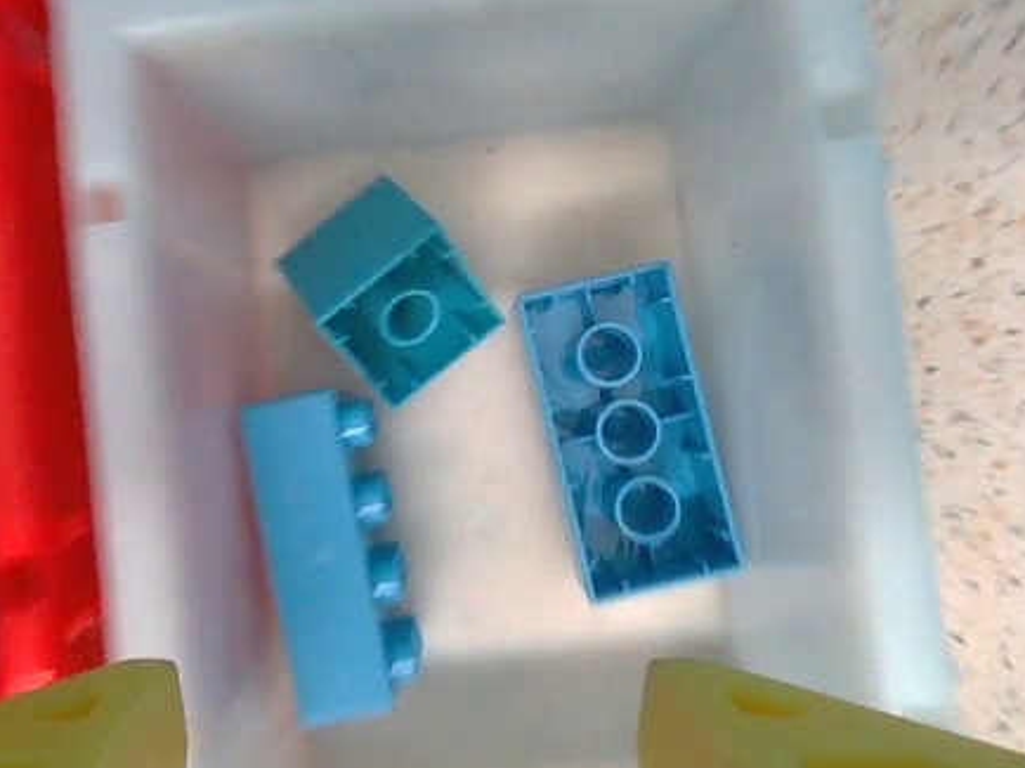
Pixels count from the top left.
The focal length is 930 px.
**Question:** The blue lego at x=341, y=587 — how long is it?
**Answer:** 0.062m

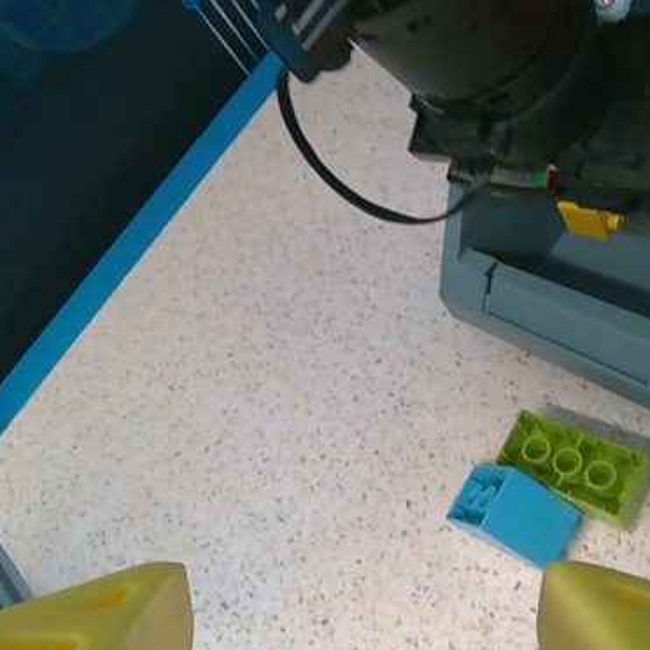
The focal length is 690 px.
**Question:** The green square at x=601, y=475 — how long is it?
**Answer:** 0.066m

